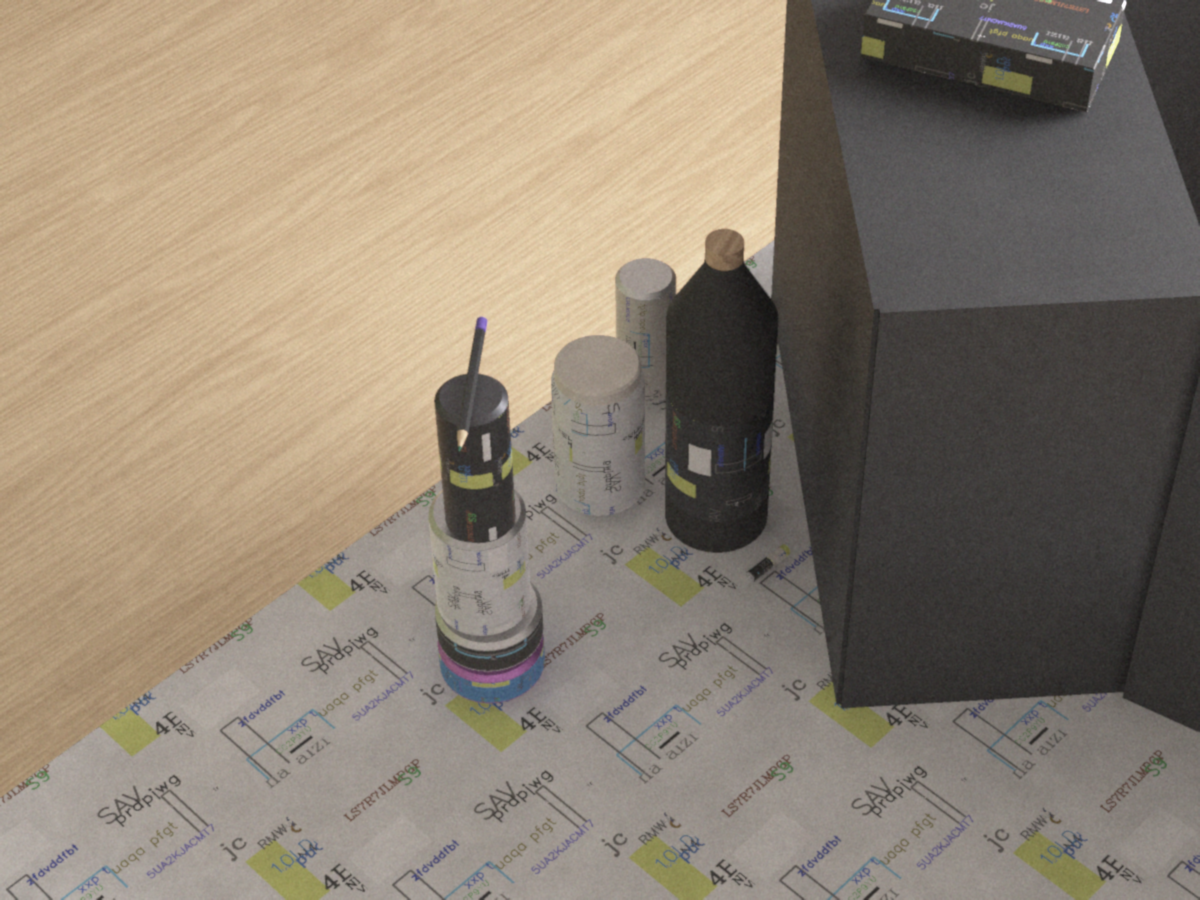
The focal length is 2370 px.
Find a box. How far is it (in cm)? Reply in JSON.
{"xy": [1001, 43], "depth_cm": 169.6}
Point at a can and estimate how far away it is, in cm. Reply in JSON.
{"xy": [645, 317], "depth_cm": 203.2}
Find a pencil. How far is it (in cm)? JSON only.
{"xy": [471, 380], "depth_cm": 168.3}
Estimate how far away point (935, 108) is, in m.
1.710
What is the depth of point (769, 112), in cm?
372.9
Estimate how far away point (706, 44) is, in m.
3.851
